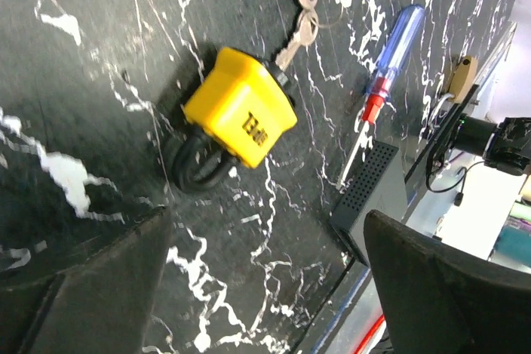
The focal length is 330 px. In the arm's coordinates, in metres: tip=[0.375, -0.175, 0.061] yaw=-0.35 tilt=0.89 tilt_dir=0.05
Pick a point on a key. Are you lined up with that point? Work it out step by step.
Key: at (305, 35)
Spot straight below the gripper: (220, 188)
Error right in the picture ≈ 0.077 m
Error up in the picture ≈ 0.063 m
Picture right, in the arm's axes = (cos(yaw), sin(yaw)) = (cos(-0.35), sin(-0.35)) = (0.939, -0.343)
Picture up, in the arm's axes = (-sin(yaw), cos(yaw)) = (0.343, 0.939)
Move = error right * picture right + error up * picture up = 0.077 * (0.939, -0.343) + 0.063 * (0.343, 0.939) = (0.094, 0.033) m
Goal = tip + move = (0.375, -0.175) + (0.094, 0.033) = (0.469, -0.142) m
Distance to move = sqrt(0.094^2 + 0.033^2) = 0.100 m
Lined up (within 0.02 m)? 0.100 >= 0.02, so no
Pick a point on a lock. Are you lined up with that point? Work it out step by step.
Lock: at (238, 108)
Spot straight below the gripper: (220, 188)
Error right in the picture ≈ 0.002 m
Error up in the picture ≈ 0.047 m
Picture right, in the arm's axes = (cos(yaw), sin(yaw)) = (cos(-0.35), sin(-0.35)) = (0.939, -0.343)
Picture up, in the arm's axes = (-sin(yaw), cos(yaw)) = (0.343, 0.939)
Move = error right * picture right + error up * picture up = 0.002 * (0.939, -0.343) + 0.047 * (0.343, 0.939) = (0.018, 0.043) m
Goal = tip + move = (0.375, -0.175) + (0.018, 0.043) = (0.393, -0.132) m
Distance to move = sqrt(0.018^2 + 0.043^2) = 0.047 m
Lined up (within 0.02 m)? 0.047 >= 0.02, so no
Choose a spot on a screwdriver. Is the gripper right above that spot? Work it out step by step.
Screwdriver: at (394, 55)
Spot straight below the gripper: (220, 188)
Error right in the picture ≈ 0.188 m
Error up in the picture ≈ 0.036 m
Picture right, in the arm's axes = (cos(yaw), sin(yaw)) = (cos(-0.35), sin(-0.35)) = (0.939, -0.343)
Picture up, in the arm's axes = (-sin(yaw), cos(yaw)) = (0.343, 0.939)
Move = error right * picture right + error up * picture up = 0.188 * (0.939, -0.343) + 0.036 * (0.343, 0.939) = (0.189, -0.031) m
Goal = tip + move = (0.375, -0.175) + (0.189, -0.031) = (0.564, -0.206) m
Distance to move = sqrt(0.189^2 + (-0.031)^2) = 0.192 m
Lined up (within 0.02 m)? 0.192 >= 0.02, so no
